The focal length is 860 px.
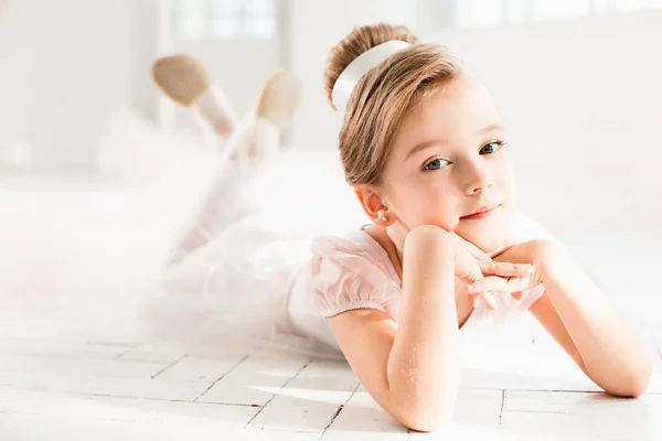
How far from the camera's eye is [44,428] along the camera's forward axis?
1.03 meters

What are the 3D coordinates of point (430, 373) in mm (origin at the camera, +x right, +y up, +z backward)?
(117, -178, -1006)

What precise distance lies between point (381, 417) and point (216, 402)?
0.74ft

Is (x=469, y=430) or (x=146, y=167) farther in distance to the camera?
(x=146, y=167)

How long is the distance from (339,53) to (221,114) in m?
0.84

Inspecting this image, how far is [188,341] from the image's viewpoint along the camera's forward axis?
61.9 inches

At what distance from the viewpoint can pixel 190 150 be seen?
3240 millimetres

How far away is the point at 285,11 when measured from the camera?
469 cm

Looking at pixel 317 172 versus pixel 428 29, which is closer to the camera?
pixel 317 172

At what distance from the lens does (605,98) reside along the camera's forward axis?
12.2 feet

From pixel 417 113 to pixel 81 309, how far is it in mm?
1061

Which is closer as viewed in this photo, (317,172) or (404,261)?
(404,261)

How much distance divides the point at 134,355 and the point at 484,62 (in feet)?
9.82

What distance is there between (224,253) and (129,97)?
3.79m

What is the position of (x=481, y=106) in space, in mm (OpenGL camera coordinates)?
(194, 147, -1108)

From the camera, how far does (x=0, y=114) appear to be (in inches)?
210

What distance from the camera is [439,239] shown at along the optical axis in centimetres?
102

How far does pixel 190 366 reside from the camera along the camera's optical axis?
1.38 meters

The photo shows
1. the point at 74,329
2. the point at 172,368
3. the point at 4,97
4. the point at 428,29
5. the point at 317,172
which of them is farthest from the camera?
the point at 4,97

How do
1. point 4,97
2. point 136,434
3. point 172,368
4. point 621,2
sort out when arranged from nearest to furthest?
point 136,434 < point 172,368 < point 621,2 < point 4,97

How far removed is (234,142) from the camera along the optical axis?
2006 mm

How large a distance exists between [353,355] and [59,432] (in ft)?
1.23

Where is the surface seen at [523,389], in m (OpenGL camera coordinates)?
(0.27, -0.24, -1.22)
